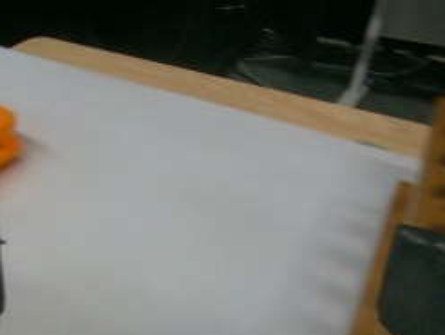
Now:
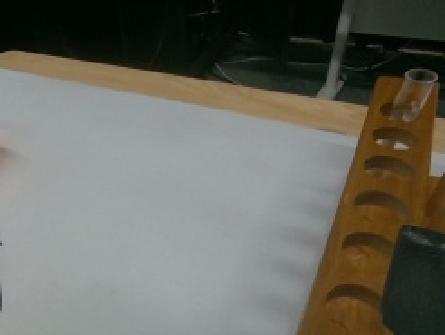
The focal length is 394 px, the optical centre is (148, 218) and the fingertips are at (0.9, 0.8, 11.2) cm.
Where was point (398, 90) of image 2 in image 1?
out of view
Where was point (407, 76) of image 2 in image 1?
out of view
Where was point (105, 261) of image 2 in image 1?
[137, 268]
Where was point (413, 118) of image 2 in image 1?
out of view
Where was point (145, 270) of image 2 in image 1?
[179, 280]
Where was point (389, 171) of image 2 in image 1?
out of view
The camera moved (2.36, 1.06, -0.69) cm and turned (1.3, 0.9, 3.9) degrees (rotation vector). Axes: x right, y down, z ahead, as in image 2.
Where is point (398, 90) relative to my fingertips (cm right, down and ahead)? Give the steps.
Same point in image 1: out of view, so can't triangulate
Depth ≈ 24.3 cm
Right of the camera ≈ 15.6 cm
Down from the camera ≈ -7.9 cm
From the fingertips = (right, down, depth) − fingertips = (15.6, -7.9, 24.3) − (0.9, 0.8, 11.2) = (14.7, -8.7, 13.1) cm
Is that point where the fingertips would close? no
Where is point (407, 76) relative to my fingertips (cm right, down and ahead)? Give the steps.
Same point in image 1: out of view, so can't triangulate
Depth ≈ 21.2 cm
Right of the camera ≈ 14.1 cm
Down from the camera ≈ -7.7 cm
From the fingertips = (right, down, depth) − fingertips = (14.1, -7.7, 21.2) − (0.9, 0.8, 11.2) = (13.2, -8.5, 10.0) cm
Is that point where the fingertips would close? no
